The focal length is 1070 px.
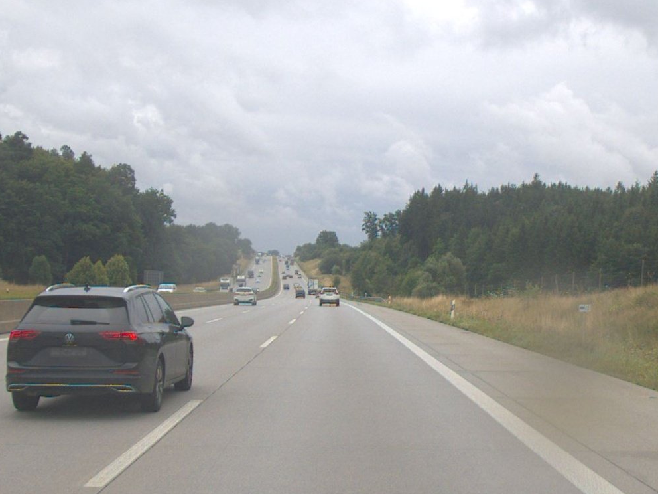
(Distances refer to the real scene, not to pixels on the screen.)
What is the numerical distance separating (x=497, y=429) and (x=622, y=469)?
8.50 feet

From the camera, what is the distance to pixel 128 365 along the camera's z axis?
10.7 m

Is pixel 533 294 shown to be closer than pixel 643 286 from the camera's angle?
No

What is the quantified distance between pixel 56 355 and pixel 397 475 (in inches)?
136

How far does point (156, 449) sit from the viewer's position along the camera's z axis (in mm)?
10040

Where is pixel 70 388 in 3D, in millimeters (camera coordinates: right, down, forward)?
(-2384, 1244, 9937)

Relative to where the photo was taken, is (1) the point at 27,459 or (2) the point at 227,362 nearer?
(1) the point at 27,459

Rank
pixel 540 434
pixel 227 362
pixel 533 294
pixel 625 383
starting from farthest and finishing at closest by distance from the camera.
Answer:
pixel 533 294, pixel 227 362, pixel 625 383, pixel 540 434

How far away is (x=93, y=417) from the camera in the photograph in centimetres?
1230

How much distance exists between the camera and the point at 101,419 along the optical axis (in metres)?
10.7

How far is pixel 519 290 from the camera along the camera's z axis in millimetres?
57855

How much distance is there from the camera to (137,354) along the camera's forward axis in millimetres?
11053

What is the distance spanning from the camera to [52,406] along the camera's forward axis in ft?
32.5

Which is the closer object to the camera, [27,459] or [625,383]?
[27,459]

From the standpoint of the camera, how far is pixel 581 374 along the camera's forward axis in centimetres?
1901

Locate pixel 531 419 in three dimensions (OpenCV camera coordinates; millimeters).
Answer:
(2377, 1934, 12437)

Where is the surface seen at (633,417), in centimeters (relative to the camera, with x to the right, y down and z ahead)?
(367, 196, 1270)

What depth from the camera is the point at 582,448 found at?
10.2 m

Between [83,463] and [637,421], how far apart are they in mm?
6520

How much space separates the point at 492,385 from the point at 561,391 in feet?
4.14

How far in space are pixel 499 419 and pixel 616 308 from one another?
27580mm

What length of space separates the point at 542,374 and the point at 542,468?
10263mm

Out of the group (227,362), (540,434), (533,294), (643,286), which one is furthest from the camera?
(533,294)
